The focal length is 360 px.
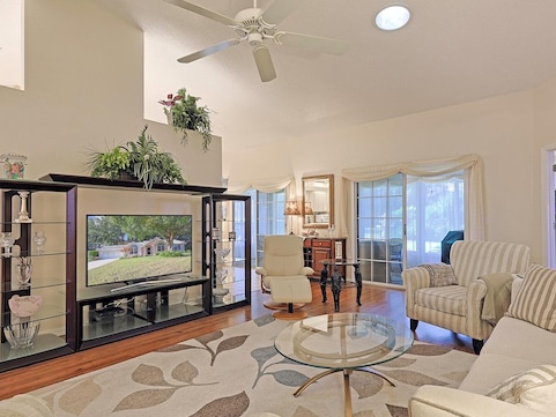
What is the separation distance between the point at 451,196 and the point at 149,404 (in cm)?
512

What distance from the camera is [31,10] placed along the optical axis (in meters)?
3.60

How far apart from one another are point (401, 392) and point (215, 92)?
16.3 ft

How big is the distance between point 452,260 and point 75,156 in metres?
4.24

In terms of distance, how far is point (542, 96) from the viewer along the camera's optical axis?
181 inches

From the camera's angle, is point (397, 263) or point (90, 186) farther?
point (397, 263)

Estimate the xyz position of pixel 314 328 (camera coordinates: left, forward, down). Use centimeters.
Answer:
(-27, 267, 89)

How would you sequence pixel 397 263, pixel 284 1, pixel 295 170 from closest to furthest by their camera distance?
pixel 284 1 < pixel 397 263 < pixel 295 170

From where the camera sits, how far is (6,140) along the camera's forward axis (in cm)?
334

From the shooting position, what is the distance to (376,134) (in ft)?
20.3

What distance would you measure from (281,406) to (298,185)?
17.4 feet

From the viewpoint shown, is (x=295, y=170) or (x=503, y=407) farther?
(x=295, y=170)

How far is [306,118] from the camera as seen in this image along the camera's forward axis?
6285 mm

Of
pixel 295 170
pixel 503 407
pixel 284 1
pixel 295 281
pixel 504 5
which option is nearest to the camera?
pixel 503 407

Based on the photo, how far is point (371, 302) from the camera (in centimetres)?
502

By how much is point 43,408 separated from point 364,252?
18.9ft

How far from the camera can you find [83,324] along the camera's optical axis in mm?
3728

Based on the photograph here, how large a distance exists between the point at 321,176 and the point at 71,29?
450 centimetres

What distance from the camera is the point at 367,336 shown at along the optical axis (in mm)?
2486

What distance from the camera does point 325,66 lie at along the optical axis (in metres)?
4.72

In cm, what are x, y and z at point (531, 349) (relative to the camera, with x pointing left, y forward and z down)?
(-145, 209, 81)

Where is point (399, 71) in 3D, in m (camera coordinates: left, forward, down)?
(-1.57, 4.67, -1.78)
